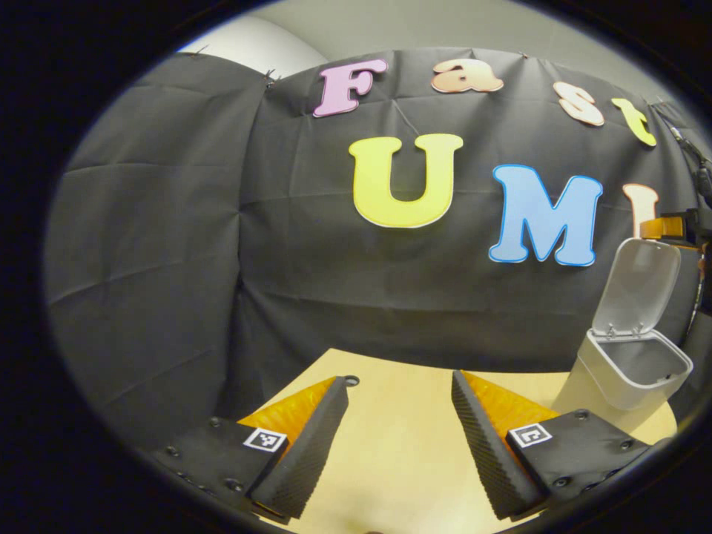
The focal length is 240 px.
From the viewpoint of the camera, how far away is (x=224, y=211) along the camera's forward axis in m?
0.845

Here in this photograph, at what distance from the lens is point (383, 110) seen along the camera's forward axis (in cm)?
68.0

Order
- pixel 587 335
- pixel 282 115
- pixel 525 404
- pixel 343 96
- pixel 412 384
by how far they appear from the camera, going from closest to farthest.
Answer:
pixel 525 404, pixel 587 335, pixel 412 384, pixel 343 96, pixel 282 115

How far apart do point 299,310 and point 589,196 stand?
1182 millimetres

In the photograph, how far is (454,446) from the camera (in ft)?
1.124

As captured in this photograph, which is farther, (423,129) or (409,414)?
(423,129)

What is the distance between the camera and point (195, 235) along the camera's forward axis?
73.3 centimetres

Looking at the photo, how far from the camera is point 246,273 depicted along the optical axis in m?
1.006

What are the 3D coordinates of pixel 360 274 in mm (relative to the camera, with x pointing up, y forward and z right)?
(-30, 806, 13)

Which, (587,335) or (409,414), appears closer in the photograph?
(587,335)

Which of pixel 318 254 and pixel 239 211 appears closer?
pixel 318 254

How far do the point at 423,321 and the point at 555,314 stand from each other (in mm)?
466

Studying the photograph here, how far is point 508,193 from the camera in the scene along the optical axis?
578 mm

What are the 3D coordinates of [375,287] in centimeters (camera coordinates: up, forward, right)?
(-7.8, 79.3, 6.5)

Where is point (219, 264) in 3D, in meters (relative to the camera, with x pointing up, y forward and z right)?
(0.014, 0.852, -0.556)

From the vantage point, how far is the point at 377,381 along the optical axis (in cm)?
63.1

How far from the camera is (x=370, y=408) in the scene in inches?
20.27

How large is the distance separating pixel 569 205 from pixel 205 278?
131.0 cm

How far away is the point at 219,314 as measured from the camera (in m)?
0.846

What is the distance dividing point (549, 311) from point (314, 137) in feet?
3.664

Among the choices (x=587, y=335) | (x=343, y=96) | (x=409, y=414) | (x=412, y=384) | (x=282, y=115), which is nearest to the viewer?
(x=587, y=335)

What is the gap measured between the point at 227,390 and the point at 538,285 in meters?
1.324

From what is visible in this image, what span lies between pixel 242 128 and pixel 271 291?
0.839 metres
